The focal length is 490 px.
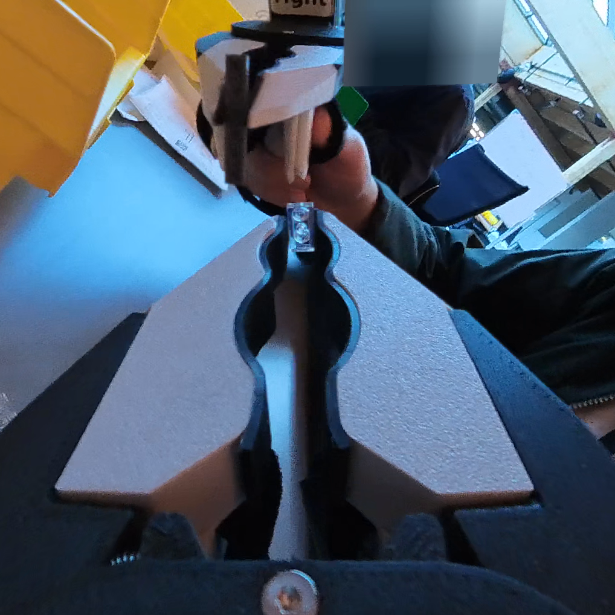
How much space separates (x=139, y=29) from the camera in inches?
13.31

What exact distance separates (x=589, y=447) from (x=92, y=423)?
0.239 feet

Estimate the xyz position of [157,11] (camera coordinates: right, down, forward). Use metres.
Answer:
(-0.110, -0.219, 0.334)

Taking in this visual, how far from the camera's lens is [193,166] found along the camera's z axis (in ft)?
1.389

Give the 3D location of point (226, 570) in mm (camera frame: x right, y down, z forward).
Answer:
(-9, 28, 56)

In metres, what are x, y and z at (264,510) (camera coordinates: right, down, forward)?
(-0.021, 0.093, 0.241)

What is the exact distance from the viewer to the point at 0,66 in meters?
0.176

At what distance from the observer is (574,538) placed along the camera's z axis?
0.062 meters

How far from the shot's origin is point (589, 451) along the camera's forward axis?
0.072 meters

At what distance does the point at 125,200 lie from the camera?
1.022 ft

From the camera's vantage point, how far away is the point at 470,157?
4.955ft

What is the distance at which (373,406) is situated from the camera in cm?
7.8

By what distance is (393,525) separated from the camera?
0.074m
